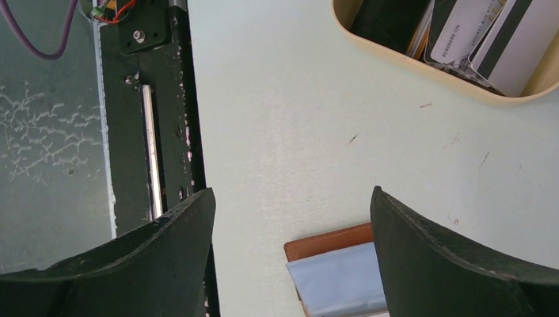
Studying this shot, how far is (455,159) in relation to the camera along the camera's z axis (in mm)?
288

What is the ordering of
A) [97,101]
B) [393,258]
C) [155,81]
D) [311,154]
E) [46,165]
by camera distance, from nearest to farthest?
[393,258]
[311,154]
[155,81]
[97,101]
[46,165]

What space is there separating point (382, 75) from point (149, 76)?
0.273 m

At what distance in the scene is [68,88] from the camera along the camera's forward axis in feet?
1.522

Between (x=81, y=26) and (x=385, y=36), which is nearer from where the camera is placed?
(x=385, y=36)

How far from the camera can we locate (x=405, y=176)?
0.304 metres

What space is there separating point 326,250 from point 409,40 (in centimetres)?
20.1

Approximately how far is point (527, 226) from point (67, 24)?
1.777 ft

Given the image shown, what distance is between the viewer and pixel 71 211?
0.457 m

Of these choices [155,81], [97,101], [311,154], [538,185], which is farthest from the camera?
[97,101]

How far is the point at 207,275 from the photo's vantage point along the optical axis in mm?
382

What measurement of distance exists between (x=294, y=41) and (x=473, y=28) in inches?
6.46

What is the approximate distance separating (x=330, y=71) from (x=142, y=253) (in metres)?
0.285

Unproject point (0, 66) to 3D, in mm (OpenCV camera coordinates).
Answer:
(-412, -137, 520)

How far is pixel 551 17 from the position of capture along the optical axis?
0.241 meters

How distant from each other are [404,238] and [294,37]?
0.945 feet

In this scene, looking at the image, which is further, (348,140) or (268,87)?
(268,87)

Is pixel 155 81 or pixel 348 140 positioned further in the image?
pixel 155 81

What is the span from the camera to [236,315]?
1.207 feet

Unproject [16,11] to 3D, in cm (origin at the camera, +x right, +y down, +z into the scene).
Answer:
(-38.2, -21.3, 50.9)

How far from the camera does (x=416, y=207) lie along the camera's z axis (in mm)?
300

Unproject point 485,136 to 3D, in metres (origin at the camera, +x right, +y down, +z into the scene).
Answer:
(0.175, -0.018, 0.279)

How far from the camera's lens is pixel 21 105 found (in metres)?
0.499
